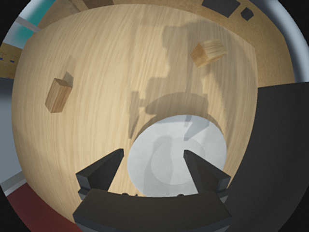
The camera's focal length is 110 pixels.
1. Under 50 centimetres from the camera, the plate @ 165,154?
yes
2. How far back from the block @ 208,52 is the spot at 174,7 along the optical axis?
about 82.6 centimetres
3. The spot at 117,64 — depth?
about 17.7 centimetres
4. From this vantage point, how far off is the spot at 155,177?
about 19.3 centimetres
